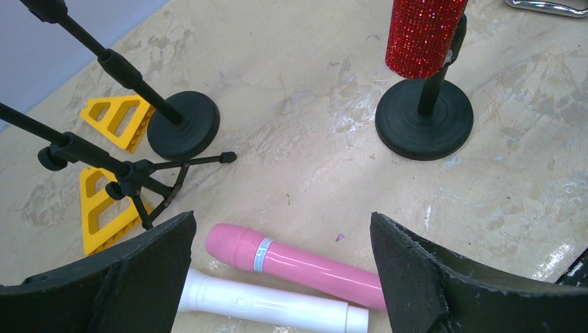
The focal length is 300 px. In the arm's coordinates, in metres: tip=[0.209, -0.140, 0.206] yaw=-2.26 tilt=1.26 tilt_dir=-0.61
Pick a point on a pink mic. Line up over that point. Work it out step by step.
Pink mic: pixel (306, 266)
Spot straight below the gripper: (330, 259)
Error right in the image ≈ -0.023 m
Error up in the image ≈ -0.008 m
Image right, in the arm's axes = (cos(yaw), sin(yaw)) = (cos(-2.26), sin(-2.26)) = (-0.636, -0.772)
Image up, in the arm's axes = (-sin(yaw), cos(yaw)) = (0.772, -0.636)
Move = error right · image right + error up · image up = -0.023 · (-0.636, -0.772) + (-0.008) · (0.772, -0.636) = (0.008, 0.023) m
Target = tip + move = (0.209, -0.140) + (0.008, 0.023) = (0.217, -0.117) m
Length of the move = √(0.008² + 0.023²) = 0.024 m
Already lined up (within 0.02 m)? 0.024 ≥ 0.02, so no
